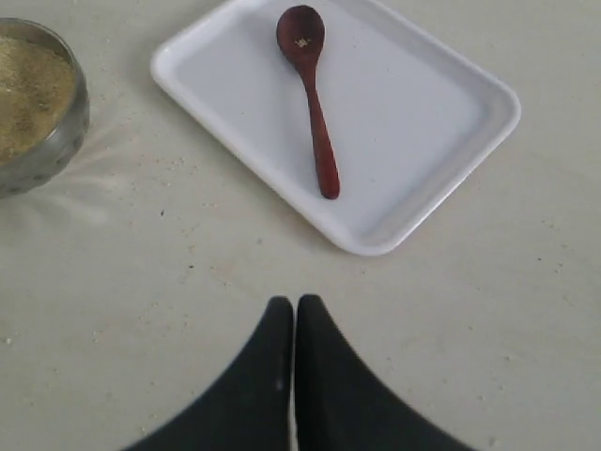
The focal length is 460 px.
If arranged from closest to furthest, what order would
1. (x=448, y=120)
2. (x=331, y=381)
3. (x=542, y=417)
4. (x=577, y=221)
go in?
1. (x=331, y=381)
2. (x=542, y=417)
3. (x=577, y=221)
4. (x=448, y=120)

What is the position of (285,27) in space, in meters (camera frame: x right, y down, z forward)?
(-0.010, -0.153, 0.399)

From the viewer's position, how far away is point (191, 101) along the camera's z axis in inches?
14.84

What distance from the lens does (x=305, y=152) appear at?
360 millimetres

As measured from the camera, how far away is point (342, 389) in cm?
7.6

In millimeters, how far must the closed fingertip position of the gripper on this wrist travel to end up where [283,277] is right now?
201

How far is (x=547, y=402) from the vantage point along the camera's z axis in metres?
0.282

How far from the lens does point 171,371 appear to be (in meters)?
0.295

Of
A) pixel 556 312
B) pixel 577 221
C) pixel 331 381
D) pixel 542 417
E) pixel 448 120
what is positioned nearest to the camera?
pixel 331 381

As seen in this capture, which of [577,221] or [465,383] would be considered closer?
[465,383]

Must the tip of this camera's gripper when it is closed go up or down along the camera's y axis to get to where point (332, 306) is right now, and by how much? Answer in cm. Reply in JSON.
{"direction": "down", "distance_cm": 3.6}

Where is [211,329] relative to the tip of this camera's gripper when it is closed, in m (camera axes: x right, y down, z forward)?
(-0.056, 0.049, 0.186)

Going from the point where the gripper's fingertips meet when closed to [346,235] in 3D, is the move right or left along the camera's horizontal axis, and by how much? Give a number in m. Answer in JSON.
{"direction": "right", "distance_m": 0.034}

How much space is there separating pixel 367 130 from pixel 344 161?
0.035m

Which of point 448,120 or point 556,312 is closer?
point 556,312

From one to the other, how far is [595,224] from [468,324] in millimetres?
123

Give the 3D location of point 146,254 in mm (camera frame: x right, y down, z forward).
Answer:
(-107, 34, 330)

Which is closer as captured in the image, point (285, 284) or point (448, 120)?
point (285, 284)

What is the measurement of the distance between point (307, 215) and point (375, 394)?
25.7cm

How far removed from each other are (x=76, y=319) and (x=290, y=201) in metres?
0.165

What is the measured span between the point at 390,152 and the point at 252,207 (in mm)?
115

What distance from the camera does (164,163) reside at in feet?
1.187

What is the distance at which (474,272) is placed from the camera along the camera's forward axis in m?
0.318

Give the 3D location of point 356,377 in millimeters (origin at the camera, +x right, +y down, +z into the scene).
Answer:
(10, 29, 80)

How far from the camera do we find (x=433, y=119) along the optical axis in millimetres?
371

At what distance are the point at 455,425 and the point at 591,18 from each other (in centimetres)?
36.8

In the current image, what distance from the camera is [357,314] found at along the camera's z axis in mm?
308
